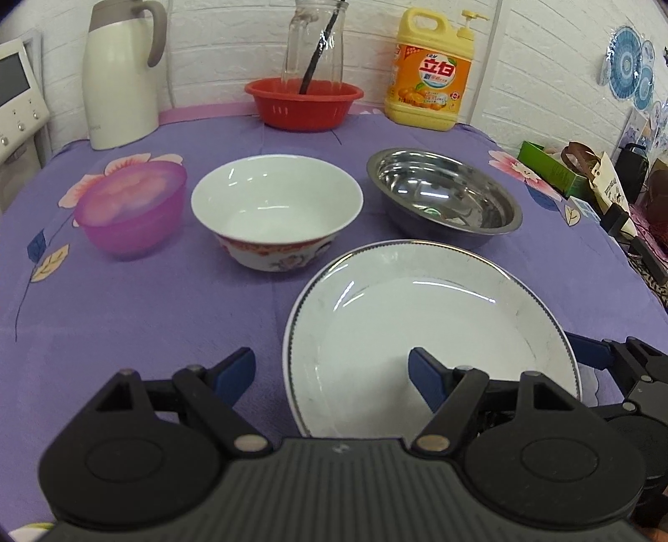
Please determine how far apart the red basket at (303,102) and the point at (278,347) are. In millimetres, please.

333 mm

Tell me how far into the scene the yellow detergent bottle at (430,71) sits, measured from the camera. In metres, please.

0.435 m

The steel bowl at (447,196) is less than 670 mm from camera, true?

yes

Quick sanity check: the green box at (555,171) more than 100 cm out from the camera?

no

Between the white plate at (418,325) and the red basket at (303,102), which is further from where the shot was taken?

the red basket

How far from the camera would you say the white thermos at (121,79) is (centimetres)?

28.9 cm

